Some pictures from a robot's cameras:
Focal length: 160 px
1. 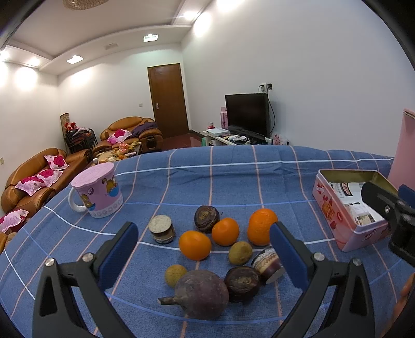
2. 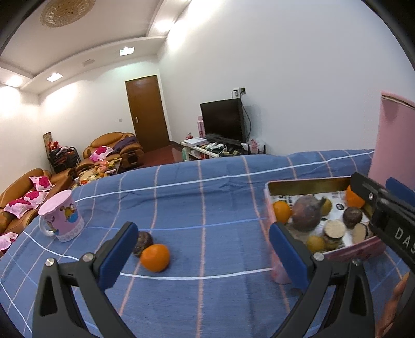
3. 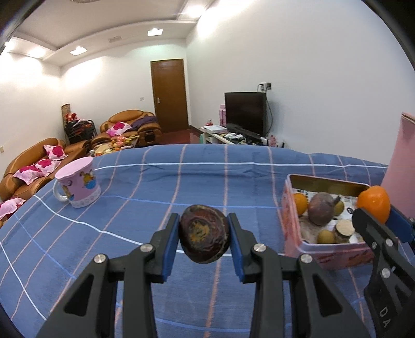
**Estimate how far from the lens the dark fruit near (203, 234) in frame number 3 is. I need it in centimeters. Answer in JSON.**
{"answer_cm": 9.9}

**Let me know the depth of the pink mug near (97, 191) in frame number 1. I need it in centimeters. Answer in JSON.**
{"answer_cm": 24.1}

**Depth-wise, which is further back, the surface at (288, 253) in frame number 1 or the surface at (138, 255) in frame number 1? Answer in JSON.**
{"answer": "surface at (138, 255) in frame number 1"}

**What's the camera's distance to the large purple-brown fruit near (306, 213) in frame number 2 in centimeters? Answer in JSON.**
{"answer_cm": 17.2}

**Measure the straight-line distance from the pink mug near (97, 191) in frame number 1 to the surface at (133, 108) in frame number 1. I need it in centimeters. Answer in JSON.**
{"answer_cm": 414.4}

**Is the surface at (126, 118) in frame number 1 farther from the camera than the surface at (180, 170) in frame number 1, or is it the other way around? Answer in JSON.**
{"answer": "surface at (126, 118) in frame number 1"}

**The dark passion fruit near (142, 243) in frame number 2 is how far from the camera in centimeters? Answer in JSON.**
{"answer_cm": 19.4}

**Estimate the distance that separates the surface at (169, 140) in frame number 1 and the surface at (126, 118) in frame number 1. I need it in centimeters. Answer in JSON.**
{"answer_cm": 129.7}

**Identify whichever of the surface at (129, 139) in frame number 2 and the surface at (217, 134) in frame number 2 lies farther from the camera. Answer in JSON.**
{"answer": "surface at (129, 139) in frame number 2"}

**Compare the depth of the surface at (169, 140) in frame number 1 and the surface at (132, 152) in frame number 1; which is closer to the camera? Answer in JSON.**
{"answer": "surface at (132, 152) in frame number 1"}

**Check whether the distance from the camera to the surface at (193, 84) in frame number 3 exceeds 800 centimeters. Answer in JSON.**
{"answer": false}

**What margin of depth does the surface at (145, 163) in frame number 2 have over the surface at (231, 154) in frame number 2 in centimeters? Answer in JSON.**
{"answer_cm": 187.7}

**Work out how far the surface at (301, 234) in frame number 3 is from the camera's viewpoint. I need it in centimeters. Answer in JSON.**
{"answer_cm": 18.2}

